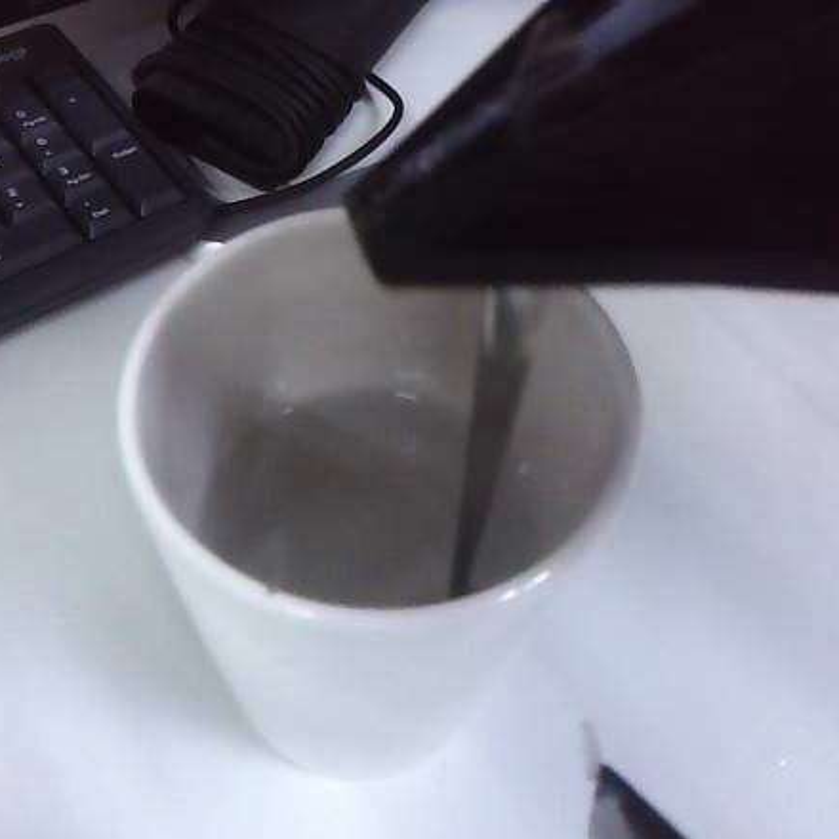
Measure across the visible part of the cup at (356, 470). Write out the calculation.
Real span ≈ 7.8 cm
Edges: (143, 323), (543, 599)
Span in the image = √((543 − 143)² + (599 − 323)²) = 486 px
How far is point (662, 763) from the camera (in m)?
0.23
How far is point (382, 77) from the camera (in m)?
0.38
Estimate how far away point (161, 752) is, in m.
0.23
